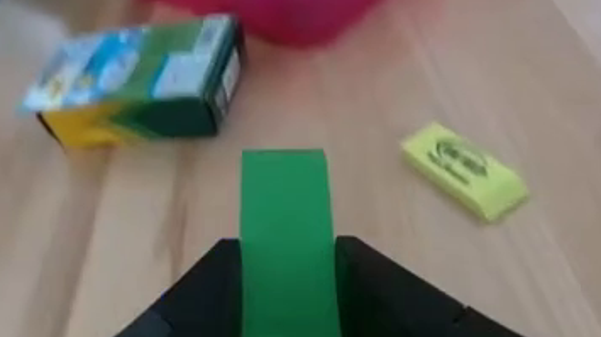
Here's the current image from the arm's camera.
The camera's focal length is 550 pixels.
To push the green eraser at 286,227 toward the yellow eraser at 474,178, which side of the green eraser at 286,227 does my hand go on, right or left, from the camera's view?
left

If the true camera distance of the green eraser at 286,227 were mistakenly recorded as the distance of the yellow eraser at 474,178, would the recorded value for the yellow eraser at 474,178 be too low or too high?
too low

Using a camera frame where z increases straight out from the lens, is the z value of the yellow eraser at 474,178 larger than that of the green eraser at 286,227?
yes

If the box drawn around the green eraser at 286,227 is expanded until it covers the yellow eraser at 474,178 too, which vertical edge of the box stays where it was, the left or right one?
left

